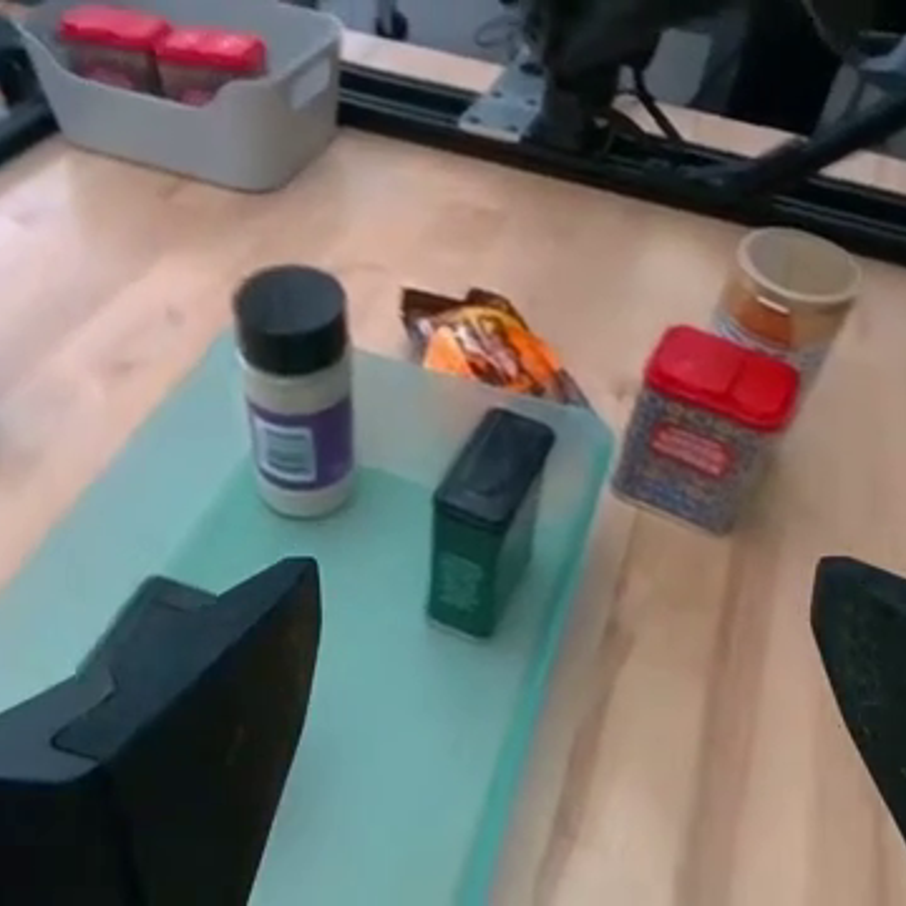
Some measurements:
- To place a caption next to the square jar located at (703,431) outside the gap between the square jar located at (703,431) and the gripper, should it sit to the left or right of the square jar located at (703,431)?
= right
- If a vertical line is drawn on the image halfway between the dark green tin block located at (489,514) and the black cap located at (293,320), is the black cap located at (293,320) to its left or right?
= left
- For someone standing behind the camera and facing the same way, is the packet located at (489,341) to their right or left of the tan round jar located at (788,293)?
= left
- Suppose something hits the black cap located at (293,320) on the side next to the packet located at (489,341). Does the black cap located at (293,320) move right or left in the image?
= left
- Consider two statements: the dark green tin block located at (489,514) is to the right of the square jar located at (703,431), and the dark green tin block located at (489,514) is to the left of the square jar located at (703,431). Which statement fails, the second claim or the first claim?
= the first claim
